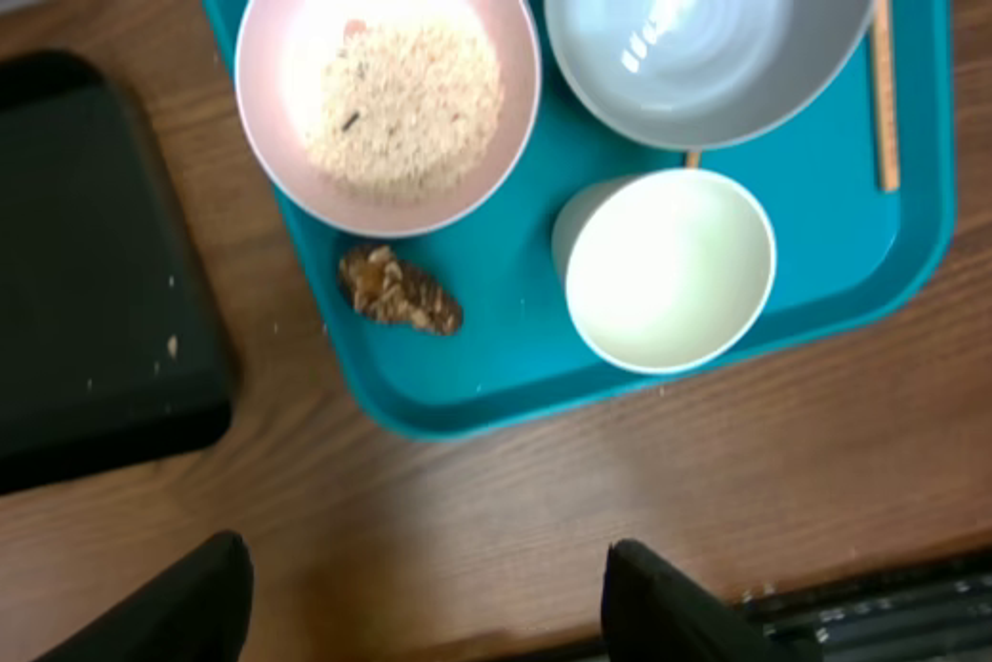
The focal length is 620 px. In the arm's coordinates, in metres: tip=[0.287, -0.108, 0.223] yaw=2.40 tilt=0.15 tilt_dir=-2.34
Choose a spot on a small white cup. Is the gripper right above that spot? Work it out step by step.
Small white cup: at (662, 235)
Where the gripper would land: (426, 287)
Offset right in the picture ≈ 0.084 m
Offset up in the picture ≈ 0.032 m
Picture right, in the arm's axes = (cos(yaw), sin(yaw)) = (cos(2.40), sin(2.40)) = (-0.737, 0.675)
Picture up, in the arm's axes = (-sin(yaw), cos(yaw)) = (-0.675, -0.737)
Move = offset right × picture right + offset up × picture up = 0.084 × (-0.737, 0.675) + 0.032 × (-0.675, -0.737) = (-0.084, 0.033) m
Goal = tip + move = (0.287, -0.108) + (-0.084, 0.033) = (0.203, -0.075) m
Distance to move = √((-0.084)² + 0.033²) = 0.090 m
Lined up (within 0.02 m)? 0.090 ≥ 0.02, so no
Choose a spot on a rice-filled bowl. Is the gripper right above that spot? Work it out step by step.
Rice-filled bowl: at (392, 84)
Where the gripper would land: (426, 287)
Offset right in the picture ≈ -0.015 m
Offset up in the picture ≈ 0.088 m
Picture right, in the arm's axes = (cos(yaw), sin(yaw)) = (cos(2.40), sin(2.40)) = (-0.737, 0.675)
Picture up, in the arm's axes = (-sin(yaw), cos(yaw)) = (-0.675, -0.737)
Move = offset right × picture right + offset up × picture up = -0.015 × (-0.737, 0.675) + 0.088 × (-0.675, -0.737) = (-0.048, -0.075) m
Goal = tip + move = (0.287, -0.108) + (-0.048, -0.075) = (0.239, -0.183) m
Distance to move = √((-0.048)² + (-0.075)²) = 0.089 m
Lined up (within 0.02 m)? 0.089 ≥ 0.02, so no
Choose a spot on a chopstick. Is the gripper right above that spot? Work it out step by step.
Chopstick: at (888, 182)
Where the gripper would land: (426, 287)
Offset right in the picture ≈ 0.221 m
Offset up in the picture ≈ 0.049 m
Picture right, in the arm's axes = (cos(yaw), sin(yaw)) = (cos(2.40), sin(2.40)) = (-0.737, 0.675)
Picture up, in the arm's axes = (-sin(yaw), cos(yaw)) = (-0.675, -0.737)
Move = offset right × picture right + offset up × picture up = 0.221 × (-0.737, 0.675) + 0.049 × (-0.675, -0.737) = (-0.196, 0.113) m
Goal = tip + move = (0.287, -0.108) + (-0.196, 0.113) = (0.091, 0.005) m
Distance to move = √((-0.196)² + 0.113²) = 0.226 m
Lined up (within 0.02 m)? 0.226 ≥ 0.02, so no
